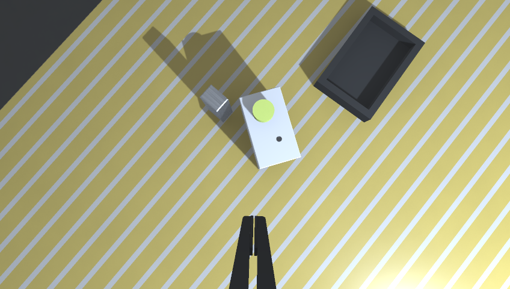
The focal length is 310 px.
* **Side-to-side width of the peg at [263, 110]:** 1.7 cm
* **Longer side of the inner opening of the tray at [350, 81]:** 7.9 cm
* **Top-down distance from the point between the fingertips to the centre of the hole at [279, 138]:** 5.5 cm
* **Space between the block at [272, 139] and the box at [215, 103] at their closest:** 0.9 cm
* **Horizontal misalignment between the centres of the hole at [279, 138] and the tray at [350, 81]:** 11.9 cm
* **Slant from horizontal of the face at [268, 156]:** 0 deg
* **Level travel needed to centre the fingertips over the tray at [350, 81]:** 17.0 cm
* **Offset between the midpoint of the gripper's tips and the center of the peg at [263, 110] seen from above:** 7.3 cm
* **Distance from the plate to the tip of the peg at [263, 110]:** 0.8 cm
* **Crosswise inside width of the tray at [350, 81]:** 4.9 cm
